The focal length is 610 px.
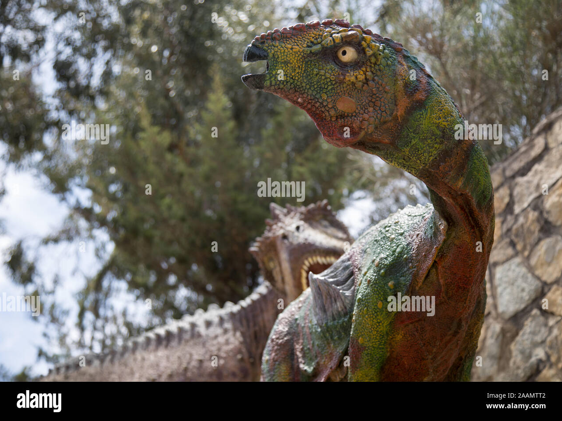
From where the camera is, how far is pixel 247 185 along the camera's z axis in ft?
24.1

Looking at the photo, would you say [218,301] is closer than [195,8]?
Yes

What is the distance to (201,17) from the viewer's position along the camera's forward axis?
8602mm

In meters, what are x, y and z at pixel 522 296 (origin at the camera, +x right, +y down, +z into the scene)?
(1.54, 0.55, 3.89)

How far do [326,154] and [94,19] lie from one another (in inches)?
169

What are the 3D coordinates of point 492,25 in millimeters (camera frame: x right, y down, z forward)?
(1850, -1620, 5324)

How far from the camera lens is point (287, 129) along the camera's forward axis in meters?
7.75

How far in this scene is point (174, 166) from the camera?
7543 mm

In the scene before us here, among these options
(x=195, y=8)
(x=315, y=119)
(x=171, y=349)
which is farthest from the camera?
(x=195, y=8)

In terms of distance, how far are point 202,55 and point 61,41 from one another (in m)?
2.12

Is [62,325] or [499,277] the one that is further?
[62,325]

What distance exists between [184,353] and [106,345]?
5.17 meters

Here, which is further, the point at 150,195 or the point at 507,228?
the point at 150,195

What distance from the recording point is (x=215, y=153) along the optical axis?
7024mm

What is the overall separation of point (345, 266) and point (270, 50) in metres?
0.76

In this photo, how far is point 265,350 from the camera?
81.3 inches

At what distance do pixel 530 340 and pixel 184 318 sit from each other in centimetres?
223

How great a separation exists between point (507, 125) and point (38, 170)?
23.0 ft

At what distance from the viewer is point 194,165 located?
8461mm

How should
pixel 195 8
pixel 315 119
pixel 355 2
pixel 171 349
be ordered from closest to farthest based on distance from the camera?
pixel 315 119
pixel 171 349
pixel 355 2
pixel 195 8

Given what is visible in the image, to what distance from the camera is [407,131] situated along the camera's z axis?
4.37ft

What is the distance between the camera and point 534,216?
12.8 feet

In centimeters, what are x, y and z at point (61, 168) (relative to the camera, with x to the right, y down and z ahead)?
(-332, -64, 920)
